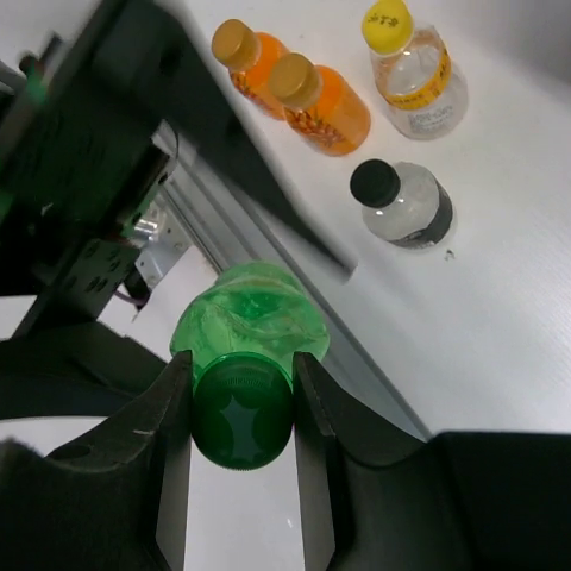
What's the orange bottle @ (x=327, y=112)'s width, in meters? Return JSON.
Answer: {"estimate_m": 0.060}
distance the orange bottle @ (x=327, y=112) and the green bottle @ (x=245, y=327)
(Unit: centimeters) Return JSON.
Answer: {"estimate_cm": 31.0}
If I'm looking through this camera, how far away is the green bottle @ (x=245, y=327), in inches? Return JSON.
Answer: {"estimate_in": 6.2}
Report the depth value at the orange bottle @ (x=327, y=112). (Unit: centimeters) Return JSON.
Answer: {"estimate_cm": 40.9}
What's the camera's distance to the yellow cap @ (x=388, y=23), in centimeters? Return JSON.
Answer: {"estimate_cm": 31.2}
